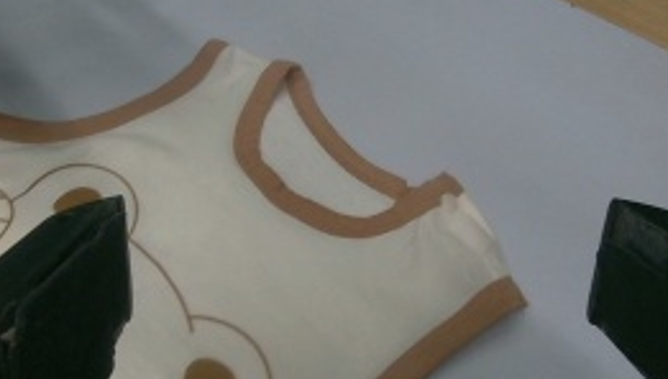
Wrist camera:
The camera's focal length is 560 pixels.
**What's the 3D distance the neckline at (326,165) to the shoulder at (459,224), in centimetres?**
roughly 6.8 cm

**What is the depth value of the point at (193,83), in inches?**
roughly 12.1 in

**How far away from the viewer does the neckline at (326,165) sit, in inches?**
roughly 10.6 in

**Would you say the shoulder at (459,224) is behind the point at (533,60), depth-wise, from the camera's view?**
no

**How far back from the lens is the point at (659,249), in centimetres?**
roughly 8.1 cm

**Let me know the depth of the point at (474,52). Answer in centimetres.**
roughly 32.4 cm

